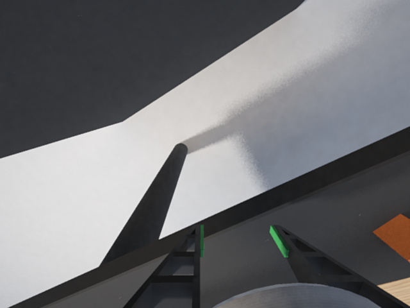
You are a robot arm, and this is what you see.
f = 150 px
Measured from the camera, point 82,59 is 8 inches away.
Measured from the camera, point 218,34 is 17 inches away.
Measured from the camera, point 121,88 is 16 inches away.
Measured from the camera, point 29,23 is 5 inches away.
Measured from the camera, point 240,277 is 7 inches away.
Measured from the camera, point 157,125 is 36 inches away.
